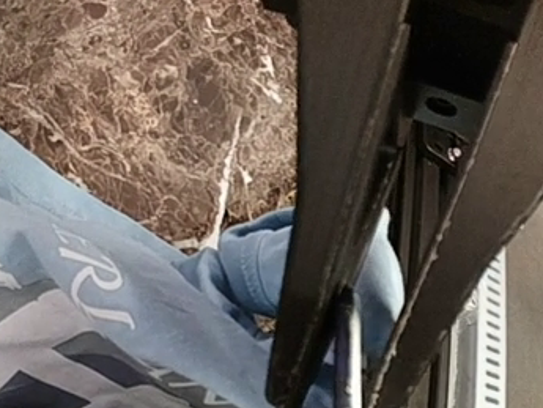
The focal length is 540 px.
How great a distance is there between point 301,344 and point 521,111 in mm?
48

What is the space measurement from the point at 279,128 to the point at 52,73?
16.0 centimetres

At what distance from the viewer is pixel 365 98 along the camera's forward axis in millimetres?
76

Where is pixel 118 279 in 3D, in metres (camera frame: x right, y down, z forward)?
(-0.037, 0.018, 0.126)

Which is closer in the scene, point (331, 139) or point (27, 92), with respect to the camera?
point (331, 139)

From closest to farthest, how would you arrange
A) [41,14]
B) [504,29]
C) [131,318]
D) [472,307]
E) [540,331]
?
[504,29], [131,318], [41,14], [472,307], [540,331]

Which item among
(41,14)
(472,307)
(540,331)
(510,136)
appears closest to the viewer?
(510,136)

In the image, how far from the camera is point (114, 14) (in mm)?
342

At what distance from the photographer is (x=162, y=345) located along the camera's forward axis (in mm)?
116

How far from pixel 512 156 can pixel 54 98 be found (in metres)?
0.281

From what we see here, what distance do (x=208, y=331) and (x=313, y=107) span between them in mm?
61

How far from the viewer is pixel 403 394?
79 mm

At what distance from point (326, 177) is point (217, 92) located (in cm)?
29.7

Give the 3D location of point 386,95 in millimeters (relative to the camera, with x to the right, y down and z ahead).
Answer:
(16, -16, 76)

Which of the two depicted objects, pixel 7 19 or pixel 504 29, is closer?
pixel 504 29

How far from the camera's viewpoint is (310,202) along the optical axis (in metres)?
0.080

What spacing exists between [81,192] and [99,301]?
0.547 feet

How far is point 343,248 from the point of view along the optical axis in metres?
0.080

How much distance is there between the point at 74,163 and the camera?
11.28 inches

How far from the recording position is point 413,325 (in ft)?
0.251

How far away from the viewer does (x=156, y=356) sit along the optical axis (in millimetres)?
117

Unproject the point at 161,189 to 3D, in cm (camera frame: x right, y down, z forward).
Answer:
(-6.4, -0.8, 30.9)
